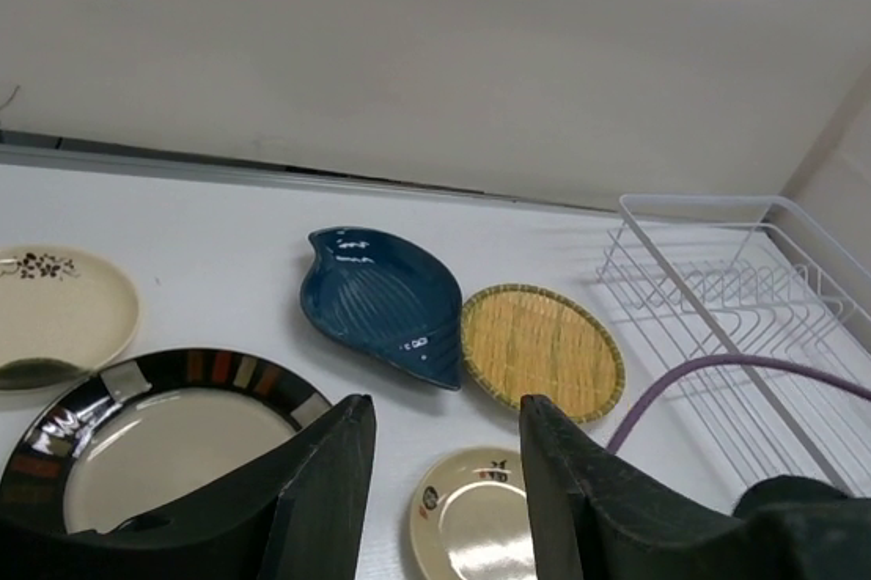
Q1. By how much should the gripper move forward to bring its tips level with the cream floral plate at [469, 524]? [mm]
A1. Approximately 106 mm.

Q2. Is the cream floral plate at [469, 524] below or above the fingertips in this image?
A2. Below.

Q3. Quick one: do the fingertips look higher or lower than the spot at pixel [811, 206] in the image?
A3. Lower.

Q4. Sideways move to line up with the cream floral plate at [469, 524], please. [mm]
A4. 7 mm right.

